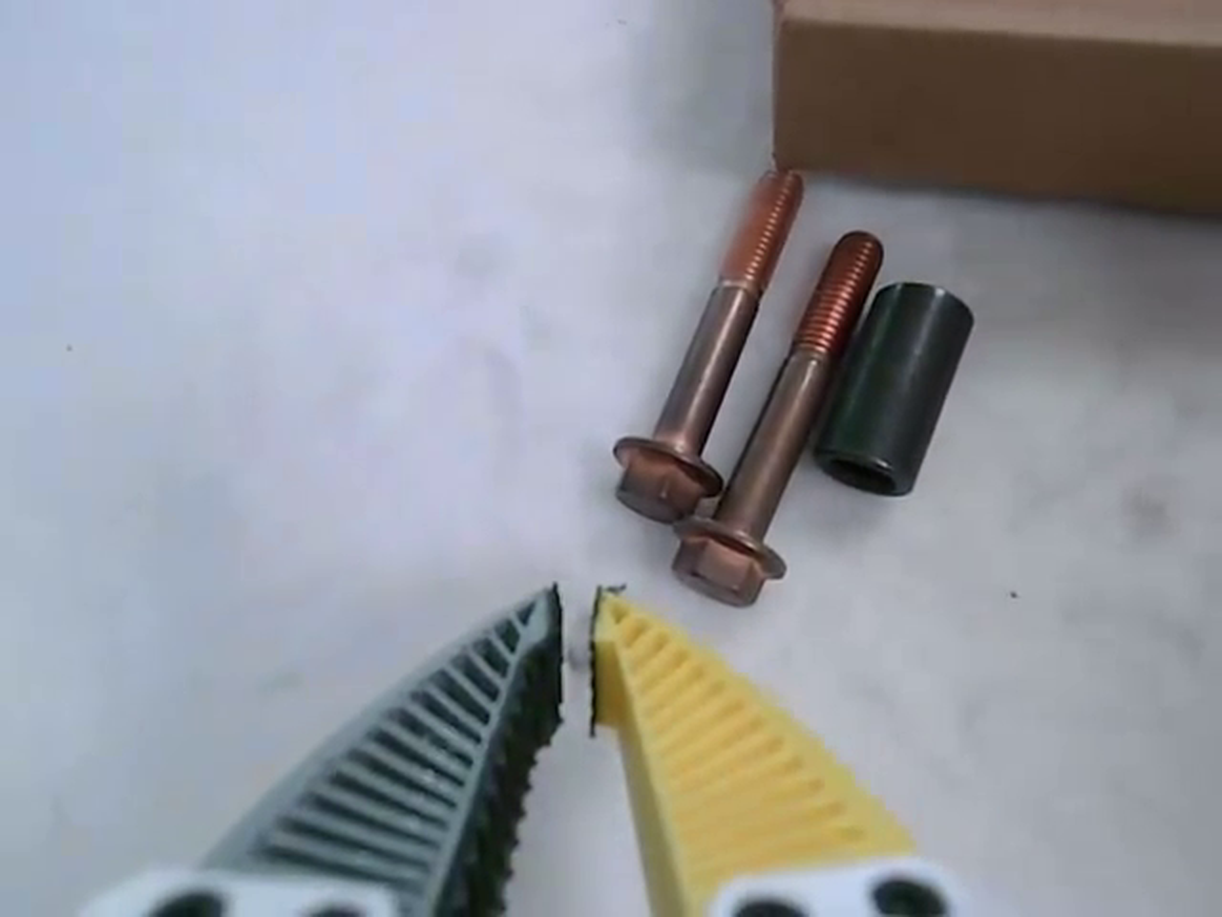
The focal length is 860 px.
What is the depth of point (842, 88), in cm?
15.4
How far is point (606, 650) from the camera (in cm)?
12.1
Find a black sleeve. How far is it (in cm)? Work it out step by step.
Position in the image: (894, 390)
Endpoints: (853, 485), (933, 285)
Span in the image = sqrt((933 - 853)**2 + (485 - 285)**2) = 215 px
Physical span ~ 3.7 cm
Distance = focal length * physical span / span in the image = 860 * 3.7 / 215 = 14.8 cm
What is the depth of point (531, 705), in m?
0.112
